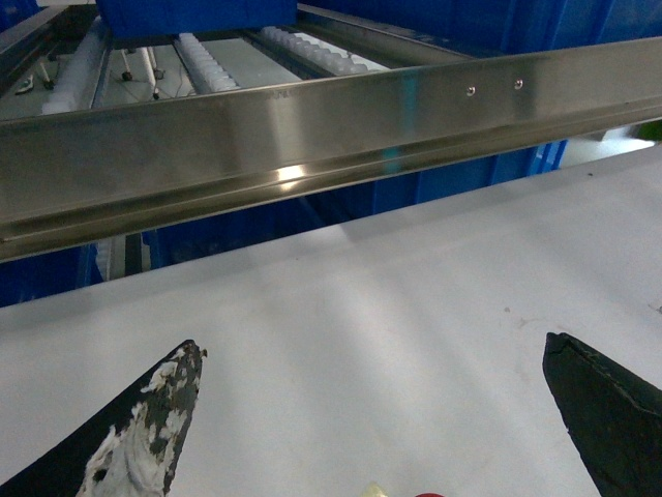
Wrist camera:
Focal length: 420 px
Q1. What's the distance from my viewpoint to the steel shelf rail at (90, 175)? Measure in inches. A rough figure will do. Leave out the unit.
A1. 11

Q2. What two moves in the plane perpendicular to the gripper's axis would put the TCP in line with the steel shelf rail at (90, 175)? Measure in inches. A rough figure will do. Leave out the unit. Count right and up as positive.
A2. -7, -1

